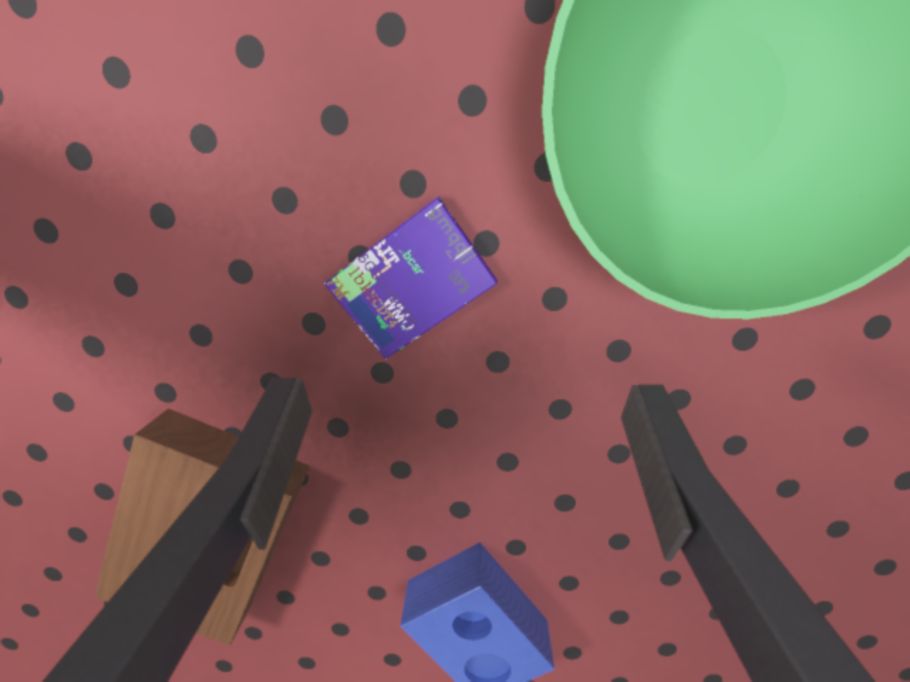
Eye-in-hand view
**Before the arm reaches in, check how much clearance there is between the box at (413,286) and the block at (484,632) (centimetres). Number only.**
13.0

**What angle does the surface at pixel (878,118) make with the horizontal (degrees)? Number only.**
46

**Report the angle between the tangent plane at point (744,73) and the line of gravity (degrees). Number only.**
90

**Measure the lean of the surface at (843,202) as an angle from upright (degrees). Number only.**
35

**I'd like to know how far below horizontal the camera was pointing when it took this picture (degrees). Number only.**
70

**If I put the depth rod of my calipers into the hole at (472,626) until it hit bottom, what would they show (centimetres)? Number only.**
1.2

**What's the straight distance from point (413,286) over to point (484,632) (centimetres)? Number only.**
20.0

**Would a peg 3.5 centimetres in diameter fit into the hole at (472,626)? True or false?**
false

